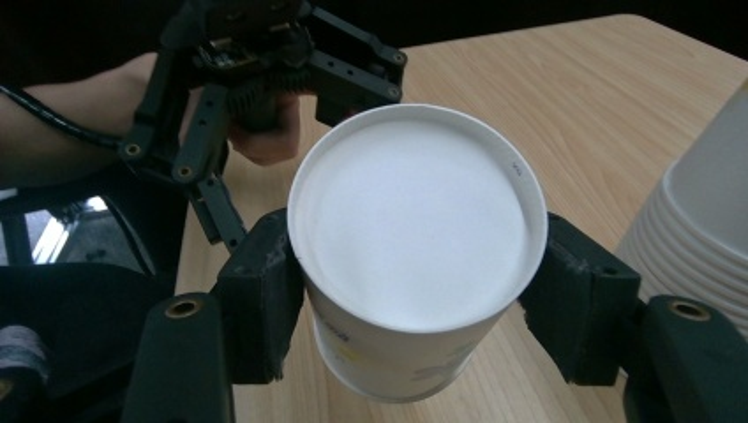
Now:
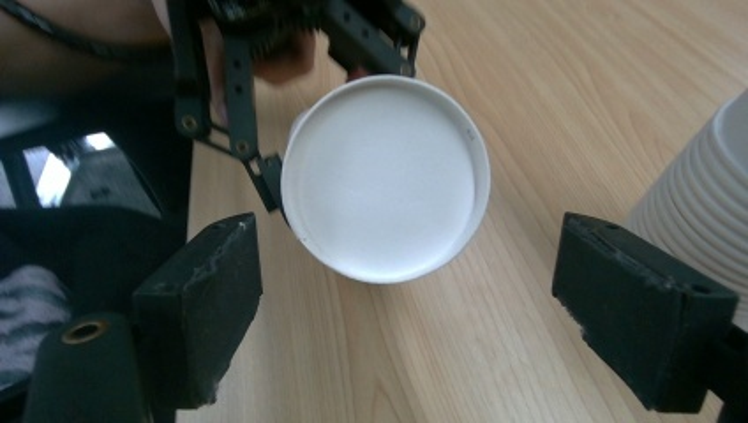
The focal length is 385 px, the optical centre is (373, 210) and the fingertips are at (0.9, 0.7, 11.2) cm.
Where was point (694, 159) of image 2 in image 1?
[651, 214]
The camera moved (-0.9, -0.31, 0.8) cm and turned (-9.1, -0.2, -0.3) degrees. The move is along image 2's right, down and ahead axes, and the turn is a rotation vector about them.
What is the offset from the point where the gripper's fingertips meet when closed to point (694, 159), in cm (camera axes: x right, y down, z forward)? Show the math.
Same point in image 1: (651, 214)
Lens distortion: small
With the camera's turn undone = (651, 214) rotated by (9.1, 0.2, 0.3) degrees = (656, 154)
Disparity in x = 656 − 694 = -38 px
Pixels from centre = 656 − 373 = 283 px
Depth = (focal length × move right − pixels from centre × move ahead) / disparity = (385 × (-0.9) − 283 × 0.8) / (-38) = (-346.5 − 226.4) / (-38) = -572.9 / (-38) = 15.1 cm
Right of the camera = (x − centre x) × depth / focal length = (694 − 373) × 15.1 / 385 = 12.6 cm
Down from the camera = (y − centre y) × depth / focal length = (159 − 210) × 15.1 / 385 = -2.0 cm
Offset = (right, down, depth) − fingertips = (12.6, -2.0, 15.1) − (0.9, 0.7, 11.2) = (11.7, -2.7, 3.9) cm
Is that point where the fingertips would close? no
